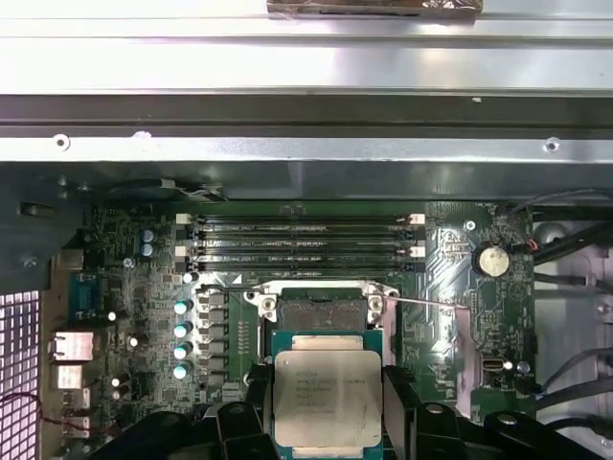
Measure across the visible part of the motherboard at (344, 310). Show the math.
Physical size ≈ 30.6 cm
Edge pixels: (69, 316), (533, 307)
Size in pixels = √((533 - 69)² + (316 - 307)²) = 464 px
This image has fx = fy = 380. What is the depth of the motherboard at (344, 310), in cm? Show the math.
Distance from the camera = focal length × physical size / size in pixels = 380 × 30.6 / 464 = 25.1 cm
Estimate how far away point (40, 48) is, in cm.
27.9
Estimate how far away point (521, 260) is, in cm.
25.5
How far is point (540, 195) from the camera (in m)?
0.227
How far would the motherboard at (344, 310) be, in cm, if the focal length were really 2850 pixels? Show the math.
Distance from the camera = focal length × physical size / size in pixels = 2850 × 30.6 / 464 = 188.0 cm
